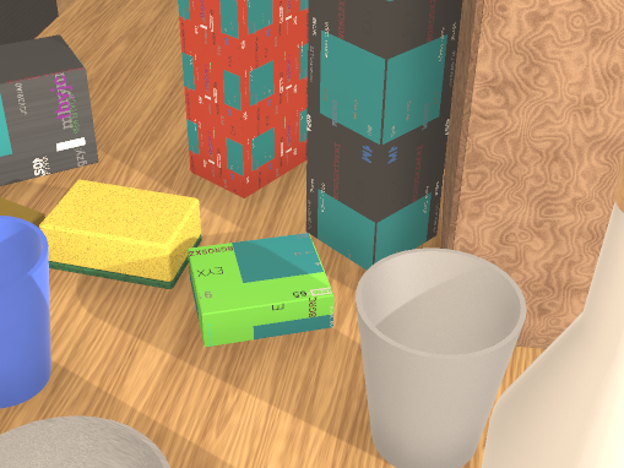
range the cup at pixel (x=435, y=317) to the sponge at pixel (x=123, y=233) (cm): 23.1
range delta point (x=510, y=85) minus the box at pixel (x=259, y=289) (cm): -10.9
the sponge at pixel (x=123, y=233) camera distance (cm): 65.8
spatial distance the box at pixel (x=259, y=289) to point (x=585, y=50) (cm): 25.8
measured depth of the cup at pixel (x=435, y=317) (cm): 55.8
